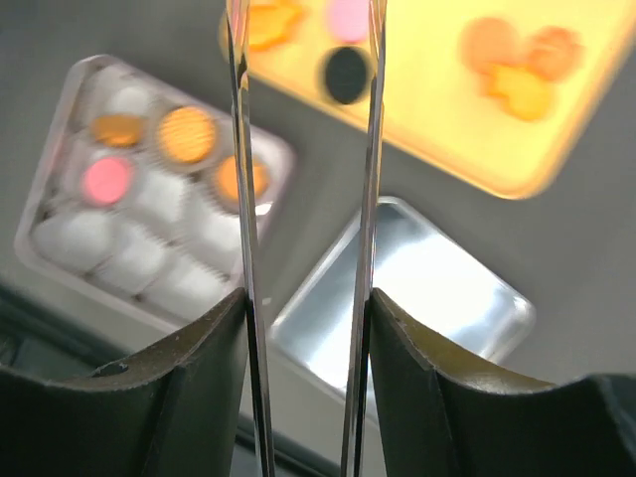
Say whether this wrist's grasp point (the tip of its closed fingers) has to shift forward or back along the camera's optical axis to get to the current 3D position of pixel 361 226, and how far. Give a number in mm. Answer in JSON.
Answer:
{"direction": "forward", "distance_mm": 210}

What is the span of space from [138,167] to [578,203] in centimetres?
38.9

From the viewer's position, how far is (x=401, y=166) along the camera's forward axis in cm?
35.1

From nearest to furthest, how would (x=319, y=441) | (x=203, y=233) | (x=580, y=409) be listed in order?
1. (x=580, y=409)
2. (x=203, y=233)
3. (x=319, y=441)

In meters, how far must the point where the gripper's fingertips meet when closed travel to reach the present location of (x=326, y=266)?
0.220

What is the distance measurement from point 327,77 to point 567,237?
0.852 ft

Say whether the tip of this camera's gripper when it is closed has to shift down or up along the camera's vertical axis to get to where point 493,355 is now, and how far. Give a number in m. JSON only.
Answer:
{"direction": "down", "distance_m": 0.089}

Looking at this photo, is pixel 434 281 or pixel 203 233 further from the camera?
pixel 434 281

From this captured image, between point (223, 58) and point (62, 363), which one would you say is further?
point (62, 363)

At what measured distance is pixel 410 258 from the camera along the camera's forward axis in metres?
0.363

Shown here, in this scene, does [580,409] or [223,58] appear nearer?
[580,409]

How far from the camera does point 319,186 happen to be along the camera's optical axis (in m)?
0.358

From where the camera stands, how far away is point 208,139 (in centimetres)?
33.9

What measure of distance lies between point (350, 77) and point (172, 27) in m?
0.166

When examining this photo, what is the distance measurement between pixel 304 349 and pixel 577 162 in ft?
0.996

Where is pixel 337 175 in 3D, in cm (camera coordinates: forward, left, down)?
(35.6, -1.8, -6.1)

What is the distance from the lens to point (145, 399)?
0.053 meters

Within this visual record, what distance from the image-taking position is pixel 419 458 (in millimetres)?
76

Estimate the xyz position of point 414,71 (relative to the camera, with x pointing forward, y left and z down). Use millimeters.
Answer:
(336, -84, -148)

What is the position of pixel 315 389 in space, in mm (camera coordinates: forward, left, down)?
(390, 2, 148)

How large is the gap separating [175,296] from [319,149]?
0.604 ft

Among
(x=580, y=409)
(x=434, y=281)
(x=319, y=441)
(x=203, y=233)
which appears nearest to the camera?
(x=580, y=409)

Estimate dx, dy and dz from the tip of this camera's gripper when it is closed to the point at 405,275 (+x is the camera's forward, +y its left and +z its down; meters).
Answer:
(0.217, -0.086, 0.012)

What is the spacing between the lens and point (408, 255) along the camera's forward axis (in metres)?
0.363

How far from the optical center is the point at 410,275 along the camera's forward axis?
1.200 ft

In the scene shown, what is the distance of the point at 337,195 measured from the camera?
0.359 meters

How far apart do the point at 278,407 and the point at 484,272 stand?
243 mm
